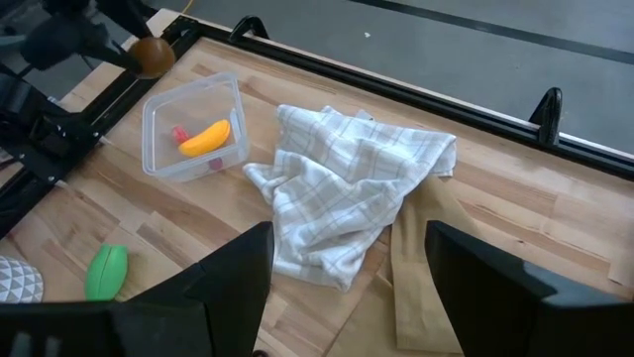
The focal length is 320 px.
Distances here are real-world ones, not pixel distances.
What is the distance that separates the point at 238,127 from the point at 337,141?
0.20m

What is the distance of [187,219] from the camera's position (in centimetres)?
50.7

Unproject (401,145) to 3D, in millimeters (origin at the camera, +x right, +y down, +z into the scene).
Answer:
(112, -48, 460)

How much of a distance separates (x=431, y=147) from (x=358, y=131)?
4.25 inches

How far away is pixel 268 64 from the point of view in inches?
25.20

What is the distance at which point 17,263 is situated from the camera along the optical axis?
18.68 inches

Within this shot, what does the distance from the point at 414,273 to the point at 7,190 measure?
2.339 ft

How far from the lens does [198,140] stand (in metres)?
0.53

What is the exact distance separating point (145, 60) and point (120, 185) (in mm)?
247

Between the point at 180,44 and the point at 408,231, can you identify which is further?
the point at 180,44

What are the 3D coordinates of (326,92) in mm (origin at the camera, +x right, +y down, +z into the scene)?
(5, -155, 582)

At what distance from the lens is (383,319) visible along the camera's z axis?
0.39 metres

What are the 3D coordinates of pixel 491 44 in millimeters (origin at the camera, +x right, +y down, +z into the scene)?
(916, -731, 1732)

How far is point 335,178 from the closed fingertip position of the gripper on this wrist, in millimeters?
338

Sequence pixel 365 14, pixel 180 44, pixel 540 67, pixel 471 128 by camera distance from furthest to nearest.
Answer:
pixel 365 14, pixel 540 67, pixel 180 44, pixel 471 128

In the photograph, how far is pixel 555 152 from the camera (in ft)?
1.51

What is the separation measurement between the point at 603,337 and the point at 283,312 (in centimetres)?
41.0

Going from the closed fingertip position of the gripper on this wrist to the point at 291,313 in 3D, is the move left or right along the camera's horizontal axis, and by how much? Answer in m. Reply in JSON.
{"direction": "left", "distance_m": 0.052}

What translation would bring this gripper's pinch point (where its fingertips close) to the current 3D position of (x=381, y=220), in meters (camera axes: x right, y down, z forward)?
(0.064, 0.035, 0.301)

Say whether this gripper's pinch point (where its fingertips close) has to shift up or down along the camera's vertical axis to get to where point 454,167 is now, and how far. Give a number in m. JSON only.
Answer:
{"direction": "up", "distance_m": 0.035}

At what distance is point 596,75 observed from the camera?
1.55 meters

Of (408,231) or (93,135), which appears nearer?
(408,231)

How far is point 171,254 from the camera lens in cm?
48.4

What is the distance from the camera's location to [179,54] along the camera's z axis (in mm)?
696

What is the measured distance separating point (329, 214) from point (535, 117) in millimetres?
368

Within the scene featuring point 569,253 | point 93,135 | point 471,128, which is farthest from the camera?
point 93,135

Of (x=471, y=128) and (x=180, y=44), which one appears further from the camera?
(x=180, y=44)
